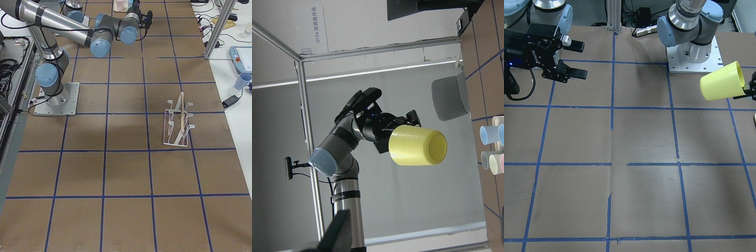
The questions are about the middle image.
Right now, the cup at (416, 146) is 33.9 cm from the gripper tips.
